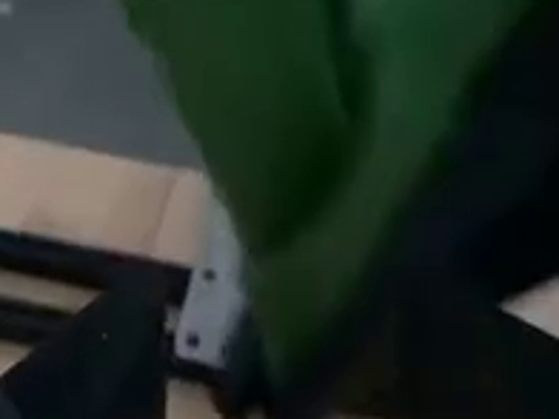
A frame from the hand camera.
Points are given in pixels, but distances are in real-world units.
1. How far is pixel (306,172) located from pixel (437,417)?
3.0cm.
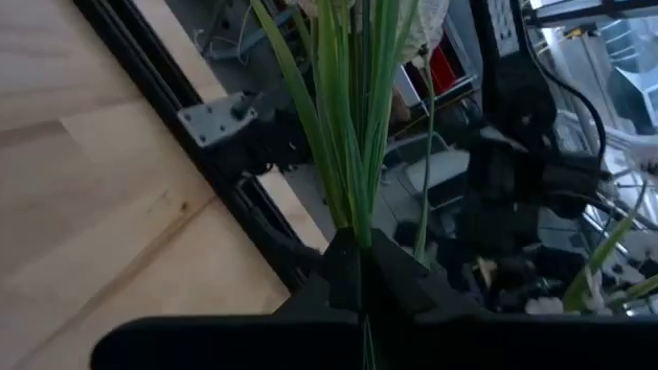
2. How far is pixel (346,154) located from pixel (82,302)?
25.3cm.
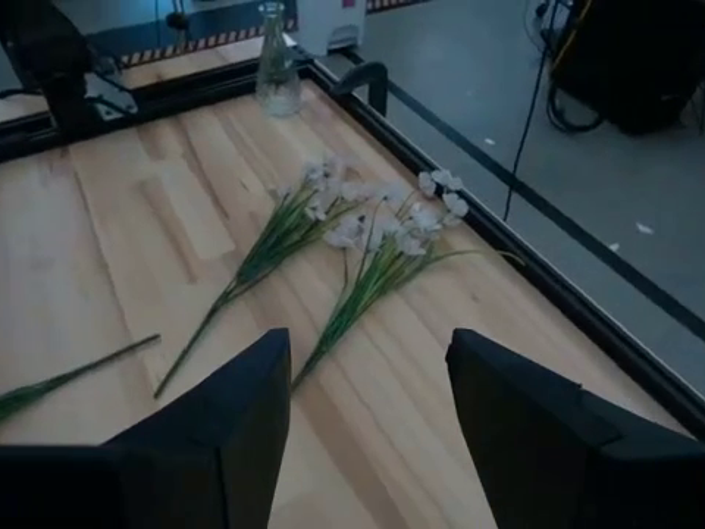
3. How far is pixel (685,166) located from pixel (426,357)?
213.3cm.
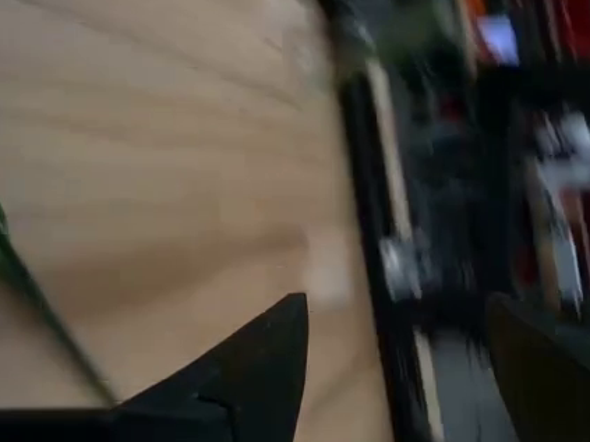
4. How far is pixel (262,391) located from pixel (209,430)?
1.9cm.
